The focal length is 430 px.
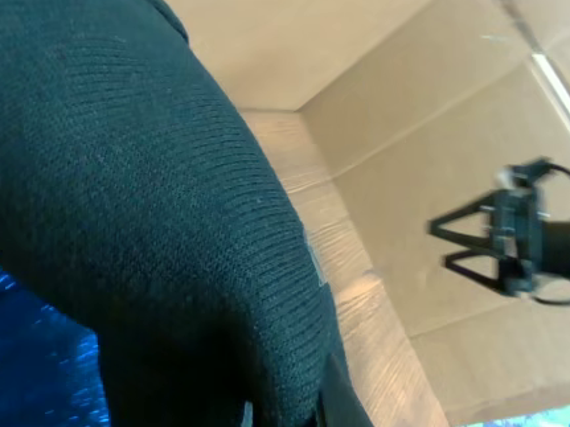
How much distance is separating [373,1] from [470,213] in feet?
1.265

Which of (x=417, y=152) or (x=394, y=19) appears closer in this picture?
(x=394, y=19)

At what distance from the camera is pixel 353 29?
71.1 centimetres

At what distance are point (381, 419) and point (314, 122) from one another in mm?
611

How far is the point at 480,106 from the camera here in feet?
2.591

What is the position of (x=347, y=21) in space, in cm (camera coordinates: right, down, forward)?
(9.7, -29.9, 66.8)

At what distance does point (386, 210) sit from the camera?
91.4 cm

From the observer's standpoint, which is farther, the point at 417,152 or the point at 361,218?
the point at 361,218

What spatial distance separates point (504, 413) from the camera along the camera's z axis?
862mm

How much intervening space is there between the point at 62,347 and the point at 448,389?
853mm

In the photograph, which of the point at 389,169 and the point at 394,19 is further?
the point at 389,169

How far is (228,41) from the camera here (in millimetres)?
544

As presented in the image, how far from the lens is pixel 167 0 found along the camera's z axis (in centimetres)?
41.6

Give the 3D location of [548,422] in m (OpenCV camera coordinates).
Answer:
(0.507, 0.403, 0.826)

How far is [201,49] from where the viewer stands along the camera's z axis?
530mm

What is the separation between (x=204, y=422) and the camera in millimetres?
61

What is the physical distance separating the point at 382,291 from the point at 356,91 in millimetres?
430
